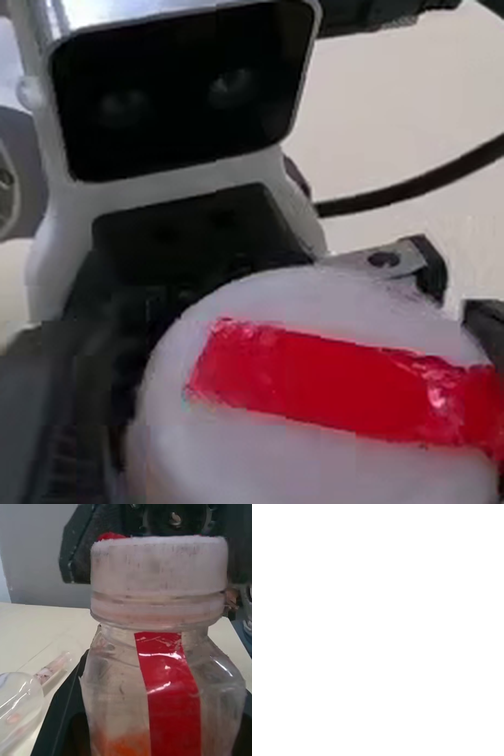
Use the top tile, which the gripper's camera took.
depth from camera for the cap at (313,424)
(in inches)
3.4 in
Estimate the real-world distance between the cap at (313,424) and the surface at (494,446). (in inches)
0.7 in
How far would I have to move to get from the surface at (169,386) to the surface at (446,341) in a straight line? (in inches)
1.1 in
Give me the range from the camera to the surface at (446,341). (in inches)
3.6 in
From this vantage point, how far off is the surface at (169,386)? (in inches)
3.5 in
Compute the depth of the surface at (66,422) in camera coordinates. (in inches)
2.8 in
Please report the distance between the lens and the surface at (494,446). (in inches)
3.4 in
